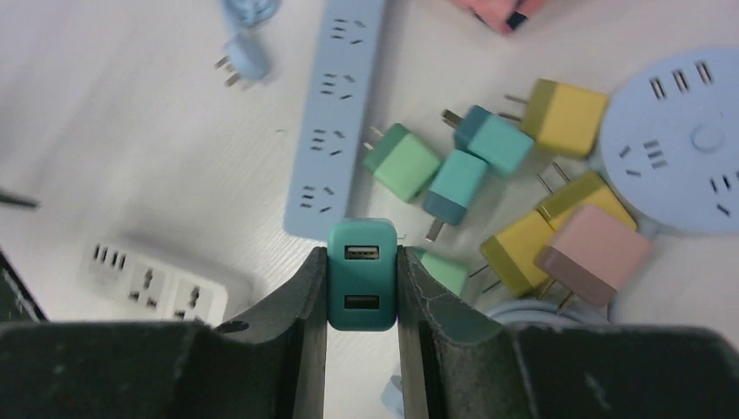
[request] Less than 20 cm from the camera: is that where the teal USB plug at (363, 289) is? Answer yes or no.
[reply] Yes.
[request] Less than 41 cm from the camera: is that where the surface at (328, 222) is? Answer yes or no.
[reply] Yes.
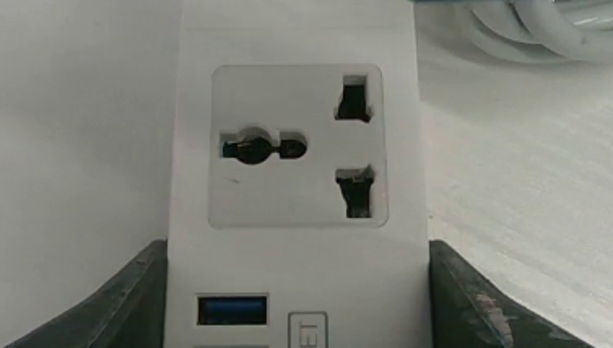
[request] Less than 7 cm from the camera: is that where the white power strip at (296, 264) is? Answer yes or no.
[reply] No.
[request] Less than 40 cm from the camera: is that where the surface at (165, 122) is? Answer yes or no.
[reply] Yes.
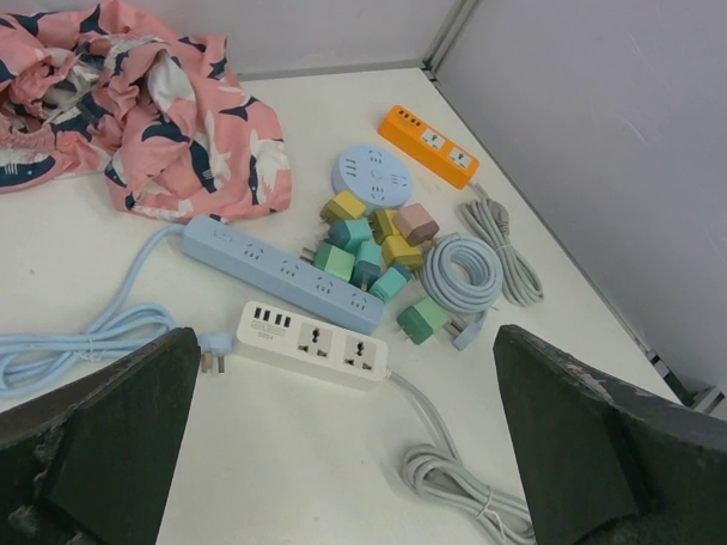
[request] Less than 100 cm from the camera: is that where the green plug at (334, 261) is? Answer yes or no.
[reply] Yes.
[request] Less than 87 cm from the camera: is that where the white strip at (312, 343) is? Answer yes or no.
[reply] Yes.
